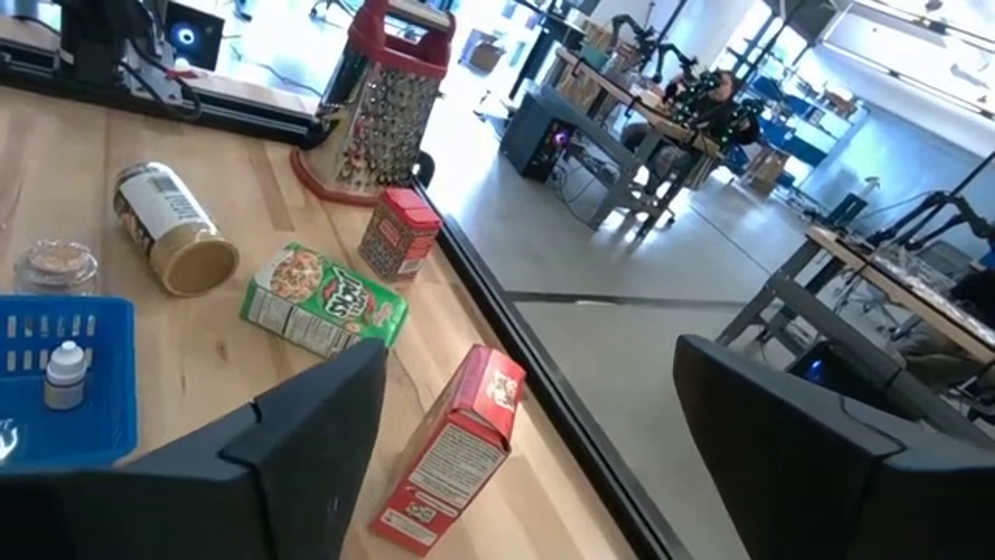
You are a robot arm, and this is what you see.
From where the fingers are now, what move reaches the red carton seen at (457,450)? Give all three directions.
Answer:
Left by 0.032 m; down by 0.137 m; forward by 0.137 m.
left or right for the small white-capped bottle
Answer:
Left.
Advance the TCP 0.07 m along its approach direction: would it remain short of the small white-capped bottle?
Answer:
Yes.
you're the gripper. is the jar seen at (56,263) less than 0.2 m from your fingertips?
Answer:
No.
